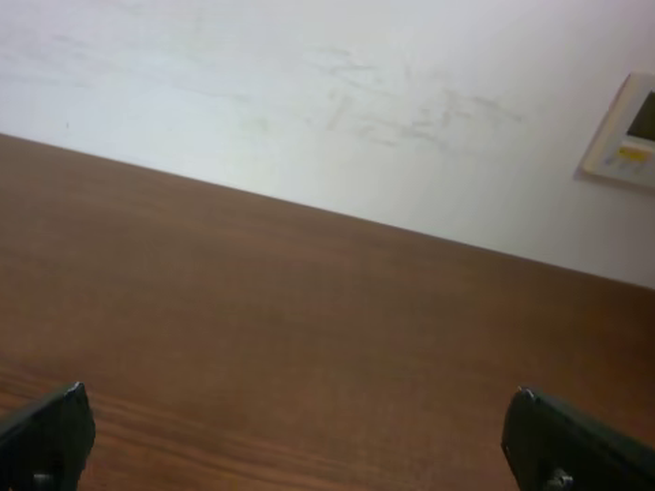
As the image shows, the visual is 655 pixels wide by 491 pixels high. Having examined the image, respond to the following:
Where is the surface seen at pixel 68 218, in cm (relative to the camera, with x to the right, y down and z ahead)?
(-27.4, -2.8, 44.9)

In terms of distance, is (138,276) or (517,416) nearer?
(517,416)

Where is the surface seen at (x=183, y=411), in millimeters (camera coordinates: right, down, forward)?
(-96, 110, 288)

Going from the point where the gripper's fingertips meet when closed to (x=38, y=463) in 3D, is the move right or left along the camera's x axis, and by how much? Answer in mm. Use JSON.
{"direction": "left", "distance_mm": 44}

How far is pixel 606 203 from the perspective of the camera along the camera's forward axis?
61.9 centimetres

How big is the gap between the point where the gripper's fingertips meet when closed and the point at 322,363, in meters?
0.28

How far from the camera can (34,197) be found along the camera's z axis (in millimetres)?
469

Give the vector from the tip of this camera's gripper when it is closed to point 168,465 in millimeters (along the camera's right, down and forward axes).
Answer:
(-87, 95, 159)

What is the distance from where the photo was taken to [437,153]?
0.59 metres

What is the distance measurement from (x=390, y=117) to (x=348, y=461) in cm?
42.4

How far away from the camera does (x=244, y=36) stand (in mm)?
534

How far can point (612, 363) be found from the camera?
47.2 centimetres

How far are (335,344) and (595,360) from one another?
282 mm

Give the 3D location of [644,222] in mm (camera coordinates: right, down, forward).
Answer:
(432, -31, 630)

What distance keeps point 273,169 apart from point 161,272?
0.25m

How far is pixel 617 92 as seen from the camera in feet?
1.83

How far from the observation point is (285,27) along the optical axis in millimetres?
530

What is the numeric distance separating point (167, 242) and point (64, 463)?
1.312 feet

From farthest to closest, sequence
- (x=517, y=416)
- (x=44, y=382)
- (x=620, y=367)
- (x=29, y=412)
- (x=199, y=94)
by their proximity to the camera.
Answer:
(x=199, y=94), (x=620, y=367), (x=44, y=382), (x=517, y=416), (x=29, y=412)

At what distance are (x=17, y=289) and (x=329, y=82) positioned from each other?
0.41 m

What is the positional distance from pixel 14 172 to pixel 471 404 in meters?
0.56

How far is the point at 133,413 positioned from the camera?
0.28 metres

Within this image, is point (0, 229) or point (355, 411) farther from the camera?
point (0, 229)

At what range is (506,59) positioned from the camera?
0.54 meters

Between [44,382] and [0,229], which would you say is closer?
[44,382]

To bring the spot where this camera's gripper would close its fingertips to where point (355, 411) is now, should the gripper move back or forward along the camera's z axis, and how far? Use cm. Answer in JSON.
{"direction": "forward", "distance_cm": 23.4}

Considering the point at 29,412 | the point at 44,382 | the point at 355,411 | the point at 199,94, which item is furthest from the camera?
the point at 199,94
